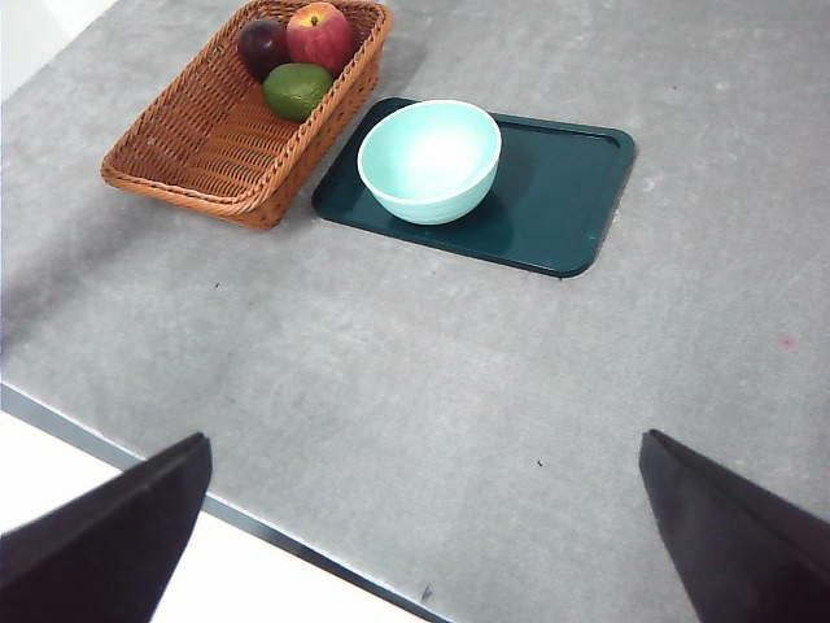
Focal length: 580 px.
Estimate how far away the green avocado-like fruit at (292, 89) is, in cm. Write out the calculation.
Actual size ~ 6.2 cm
Endpoints: (274, 112), (314, 63)
Size in pixels = sqrt((314 - 274)**2 + (112 - 63)**2) = 63 px
Depth = focal length * actual size / size in pixels = 580 * 6.2 / 63 = 57.1 cm
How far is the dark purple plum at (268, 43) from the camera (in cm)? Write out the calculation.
Actual size ~ 5.3 cm
Endpoints: (241, 59), (284, 34)
Size in pixels = sqrt((284 - 241)**2 + (59 - 34)**2) = 50 px
Depth = focal length * actual size / size in pixels = 580 * 5.3 / 50 = 61.5 cm
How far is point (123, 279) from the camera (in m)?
0.549
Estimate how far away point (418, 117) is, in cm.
51.6
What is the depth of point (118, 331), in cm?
51.6
